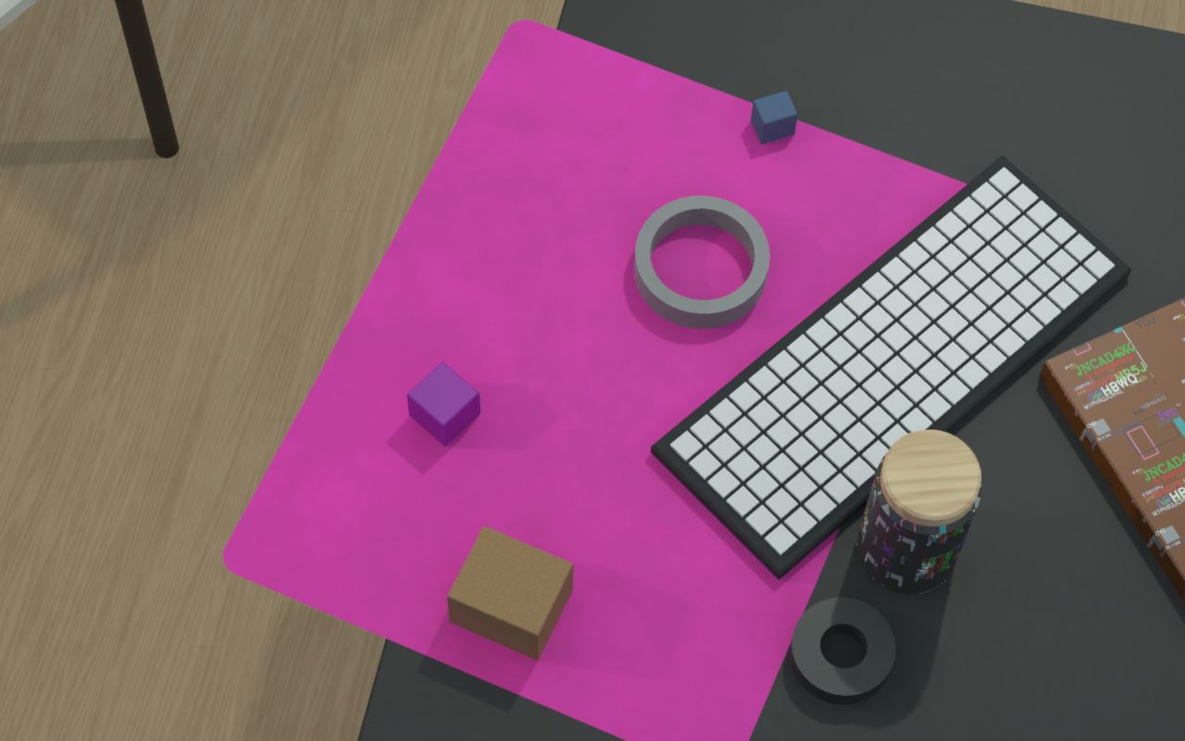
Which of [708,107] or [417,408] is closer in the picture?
[417,408]

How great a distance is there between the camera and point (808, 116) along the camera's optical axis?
6.183 ft

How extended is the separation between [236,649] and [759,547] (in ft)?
3.473

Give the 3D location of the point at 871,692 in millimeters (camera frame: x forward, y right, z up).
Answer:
(1670, 187, -216)

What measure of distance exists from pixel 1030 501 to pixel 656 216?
338 mm

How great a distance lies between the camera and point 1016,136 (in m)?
1.880

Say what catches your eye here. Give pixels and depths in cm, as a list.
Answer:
- keyboard [889, 363]: 177.3 cm

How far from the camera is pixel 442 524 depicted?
1.731 metres

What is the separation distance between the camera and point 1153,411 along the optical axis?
175.3 cm

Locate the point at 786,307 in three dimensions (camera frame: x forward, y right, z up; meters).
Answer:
(1.811, 0.141, 0.045)

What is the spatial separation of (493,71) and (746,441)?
14.40 inches

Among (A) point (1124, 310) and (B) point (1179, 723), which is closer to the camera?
(B) point (1179, 723)

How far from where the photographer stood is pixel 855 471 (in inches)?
68.32

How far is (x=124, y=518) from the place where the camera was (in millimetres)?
2698

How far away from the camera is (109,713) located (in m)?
2.600

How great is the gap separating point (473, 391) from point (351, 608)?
6.79 inches

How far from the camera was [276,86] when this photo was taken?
116.02 inches
